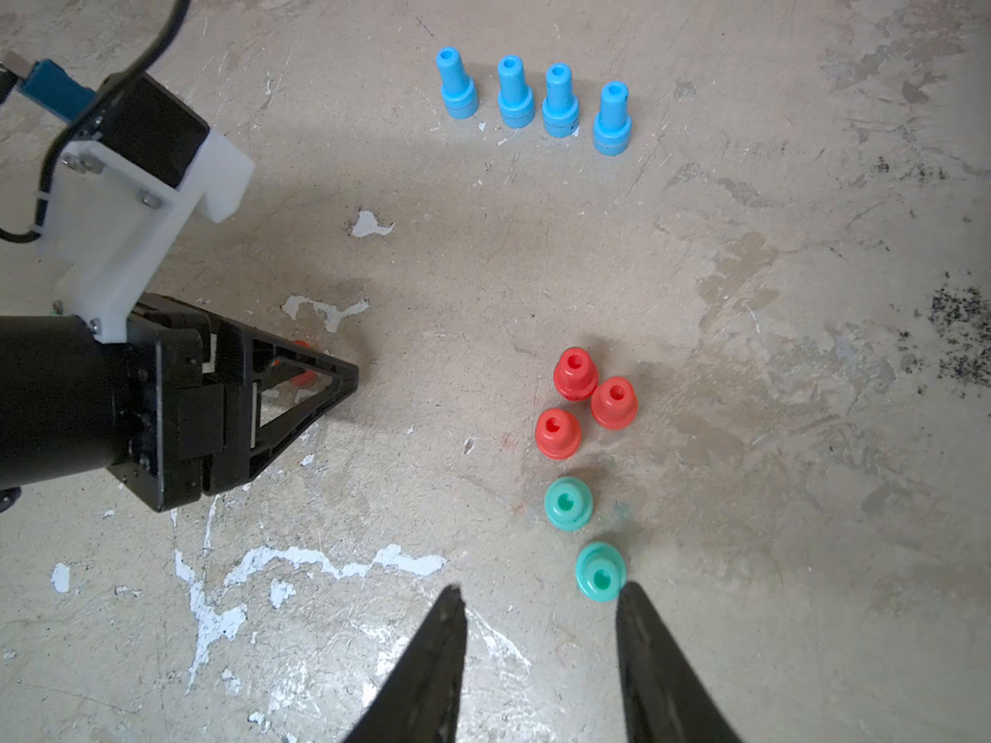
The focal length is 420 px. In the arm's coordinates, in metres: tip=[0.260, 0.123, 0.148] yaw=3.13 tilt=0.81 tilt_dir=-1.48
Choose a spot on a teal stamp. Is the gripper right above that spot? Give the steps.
Teal stamp: at (599, 571)
Going straight down, the gripper lands at: (565, 563)
Error right in the picture ≈ 0.017 m
Error up in the picture ≈ -0.001 m
Picture right, in the arm's axes = (cos(yaw), sin(yaw)) = (cos(3.13), sin(3.13)) = (-1.000, 0.012)
Picture up, in the arm's axes = (-sin(yaw), cos(yaw)) = (-0.012, -1.000)
Move = error right × picture right + error up × picture up = 0.017 × (-1.000, 0.012) + (-0.001) × (-0.012, -1.000) = (-0.017, 0.001) m
New position = tip + move = (0.260, 0.123) + (-0.017, 0.001) = (0.243, 0.124) m
Distance to move = √((-0.017)² + 0.001²) = 0.017 m
Lined up (within 0.02 m)? 0.017 < 0.02, so yes
